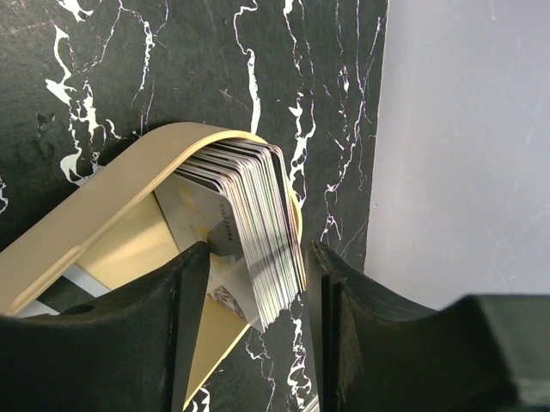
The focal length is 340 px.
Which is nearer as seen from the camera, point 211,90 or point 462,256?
point 211,90

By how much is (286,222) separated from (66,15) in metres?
0.112

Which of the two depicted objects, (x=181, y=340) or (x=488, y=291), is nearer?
(x=181, y=340)

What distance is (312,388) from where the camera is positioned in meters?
0.385

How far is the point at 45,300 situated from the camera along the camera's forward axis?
0.138 meters

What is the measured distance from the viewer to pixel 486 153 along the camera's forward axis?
11.59 inches

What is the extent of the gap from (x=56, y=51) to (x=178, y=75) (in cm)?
4.9

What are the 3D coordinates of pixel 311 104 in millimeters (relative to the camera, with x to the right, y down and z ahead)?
(24, -71, 229)

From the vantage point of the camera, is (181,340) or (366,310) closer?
(366,310)

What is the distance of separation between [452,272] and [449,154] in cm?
13.1

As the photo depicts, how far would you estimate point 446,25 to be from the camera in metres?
0.278

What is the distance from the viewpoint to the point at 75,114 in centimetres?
12.9

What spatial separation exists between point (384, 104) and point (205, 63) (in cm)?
23.1

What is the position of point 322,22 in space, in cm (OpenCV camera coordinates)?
(3.0, -11.8, 21.2)

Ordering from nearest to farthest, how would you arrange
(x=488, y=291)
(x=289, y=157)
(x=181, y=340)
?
(x=181, y=340) → (x=289, y=157) → (x=488, y=291)

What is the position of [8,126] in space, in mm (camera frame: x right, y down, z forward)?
(-93, -29, 116)

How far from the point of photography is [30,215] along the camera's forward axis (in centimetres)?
12.9

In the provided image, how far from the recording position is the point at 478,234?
32.7cm

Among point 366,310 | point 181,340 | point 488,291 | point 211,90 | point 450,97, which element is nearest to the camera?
point 366,310

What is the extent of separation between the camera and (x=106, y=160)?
0.143 metres

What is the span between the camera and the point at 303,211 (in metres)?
0.262

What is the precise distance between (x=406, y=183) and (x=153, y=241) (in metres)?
0.281

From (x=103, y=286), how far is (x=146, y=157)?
0.067m
